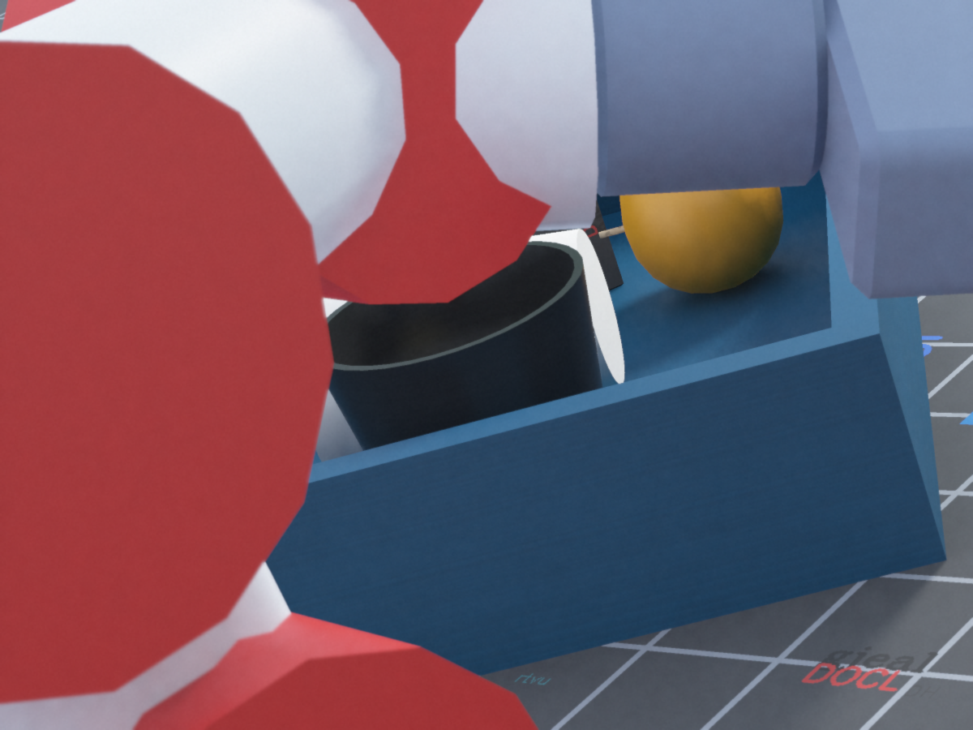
depth at pixel (621, 332): 1.197 m
pixel (379, 694) vs pixel (317, 40) nearer: pixel (379, 694)
depth at pixel (247, 196): 0.474 m
depth at pixel (32, 181): 0.451 m
depth reading for pixel (218, 616): 0.477 m
